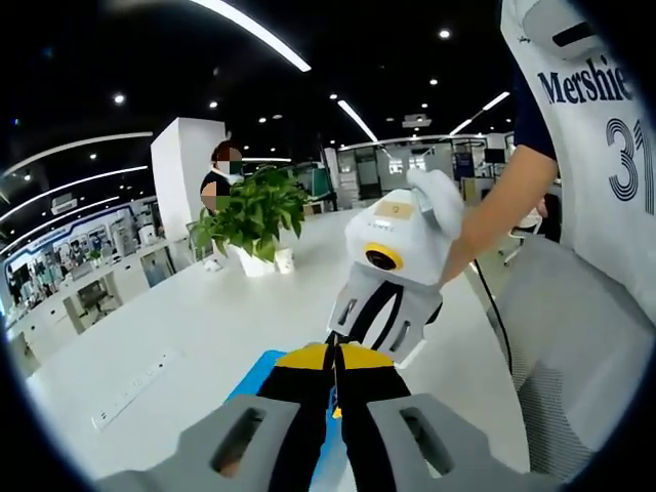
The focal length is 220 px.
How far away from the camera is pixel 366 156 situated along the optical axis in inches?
208.11

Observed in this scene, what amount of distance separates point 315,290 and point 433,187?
45.2 cm

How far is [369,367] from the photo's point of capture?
0.084 meters

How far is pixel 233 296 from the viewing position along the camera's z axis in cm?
56.6

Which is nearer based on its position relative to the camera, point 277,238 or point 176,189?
point 277,238

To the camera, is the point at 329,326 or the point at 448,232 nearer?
the point at 448,232

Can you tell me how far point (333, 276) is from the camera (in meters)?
0.606

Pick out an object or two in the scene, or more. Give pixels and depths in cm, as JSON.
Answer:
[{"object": "potted plant", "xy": [257, 210], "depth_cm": 55.2}]

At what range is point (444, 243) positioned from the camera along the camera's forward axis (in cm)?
13.8

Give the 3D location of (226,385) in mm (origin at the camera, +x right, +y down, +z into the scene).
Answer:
(-165, 216, 257)

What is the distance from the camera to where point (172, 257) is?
9.189ft

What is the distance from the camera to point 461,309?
34.8cm

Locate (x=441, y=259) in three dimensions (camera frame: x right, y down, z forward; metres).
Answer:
(0.076, 0.009, 0.136)

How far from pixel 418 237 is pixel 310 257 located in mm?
684

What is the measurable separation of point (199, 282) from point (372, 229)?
0.809 metres

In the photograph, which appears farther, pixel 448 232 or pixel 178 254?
pixel 178 254

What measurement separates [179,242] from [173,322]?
2755 mm

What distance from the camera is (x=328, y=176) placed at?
1.849 metres
